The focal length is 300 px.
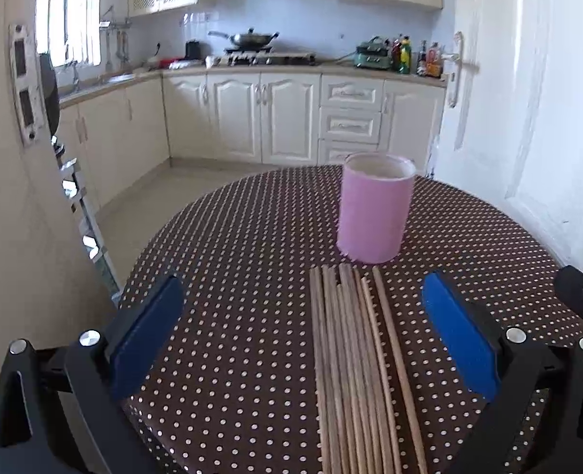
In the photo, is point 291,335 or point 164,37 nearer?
point 291,335

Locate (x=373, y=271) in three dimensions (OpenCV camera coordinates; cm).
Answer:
(8.9, 3.9, 31.9)

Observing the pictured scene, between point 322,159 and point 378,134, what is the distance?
41.3 centimetres

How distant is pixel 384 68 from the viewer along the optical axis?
1.632m

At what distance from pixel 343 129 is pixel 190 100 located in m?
1.099

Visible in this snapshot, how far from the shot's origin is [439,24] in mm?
1453

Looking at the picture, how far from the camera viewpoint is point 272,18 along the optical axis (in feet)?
6.036

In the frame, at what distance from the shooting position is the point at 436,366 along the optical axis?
0.217 m

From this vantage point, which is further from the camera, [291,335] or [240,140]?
[240,140]

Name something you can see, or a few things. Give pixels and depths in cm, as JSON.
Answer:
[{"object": "wok", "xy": [249, 37], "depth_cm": 173.9}, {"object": "upright pink cylindrical holder", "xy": [373, 209], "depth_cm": 29.4}, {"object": "round polka-dot table", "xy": [234, 259], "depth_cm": 34.4}]

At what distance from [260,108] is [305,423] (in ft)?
6.271

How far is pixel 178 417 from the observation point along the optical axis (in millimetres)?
183

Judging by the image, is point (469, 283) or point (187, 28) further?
point (187, 28)

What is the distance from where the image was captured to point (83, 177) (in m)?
1.327

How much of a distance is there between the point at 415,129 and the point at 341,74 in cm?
58.7

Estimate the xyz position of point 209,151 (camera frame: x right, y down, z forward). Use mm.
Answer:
(-616, -620, 2093)

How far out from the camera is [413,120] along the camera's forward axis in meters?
1.649

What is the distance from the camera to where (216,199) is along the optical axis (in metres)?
0.448
